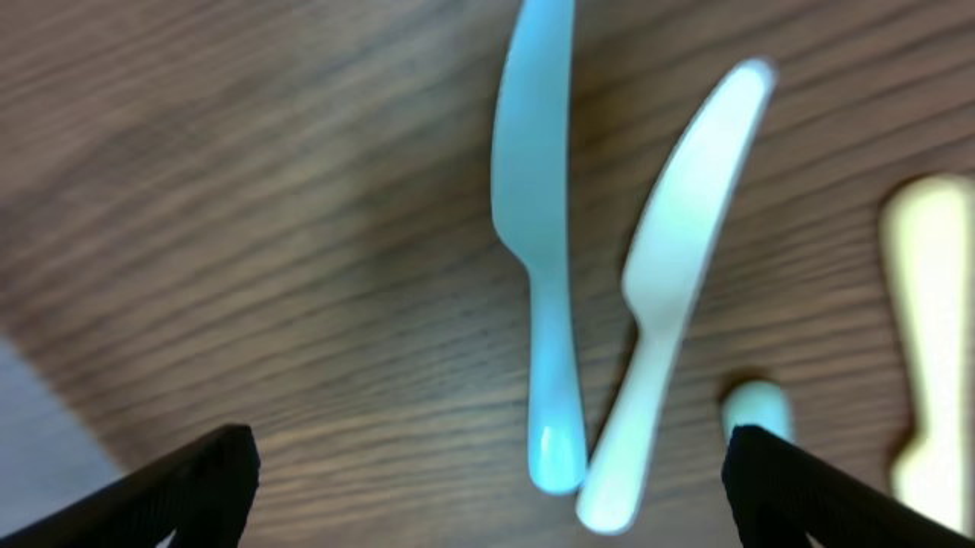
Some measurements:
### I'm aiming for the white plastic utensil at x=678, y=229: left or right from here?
Right

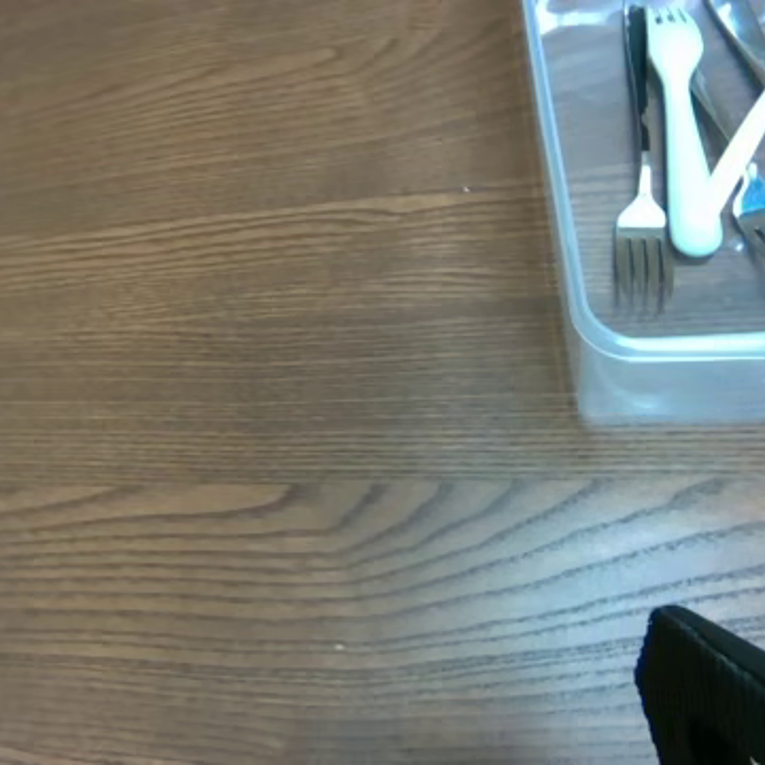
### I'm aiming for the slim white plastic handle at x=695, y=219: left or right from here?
Right

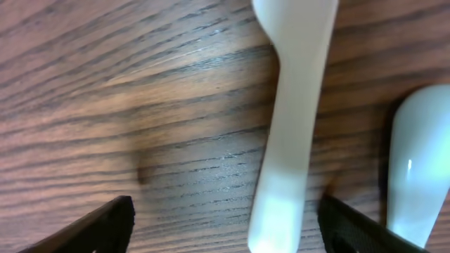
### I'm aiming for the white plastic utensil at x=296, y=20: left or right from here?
Right

